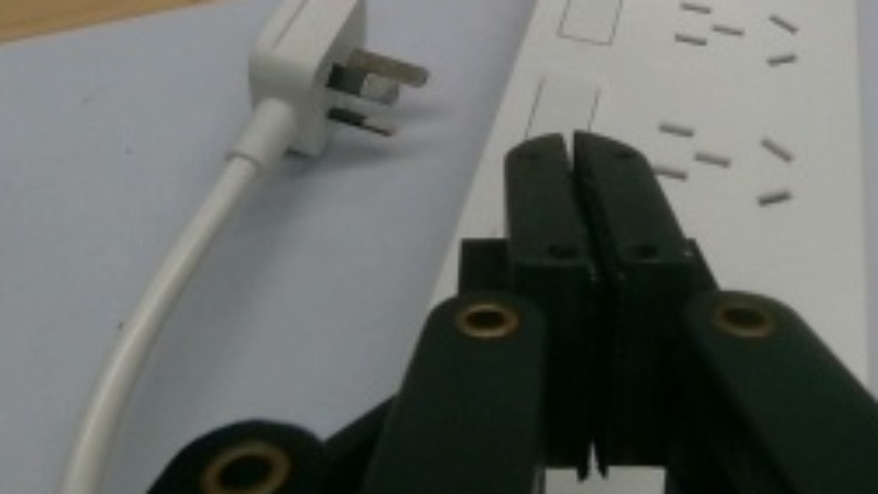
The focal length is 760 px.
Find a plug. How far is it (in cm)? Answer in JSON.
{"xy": [316, 75], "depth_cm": 17.9}
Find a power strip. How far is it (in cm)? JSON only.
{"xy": [687, 50], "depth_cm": 19.5}
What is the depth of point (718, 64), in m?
0.192
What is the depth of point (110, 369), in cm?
14.2
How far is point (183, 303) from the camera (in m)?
0.176
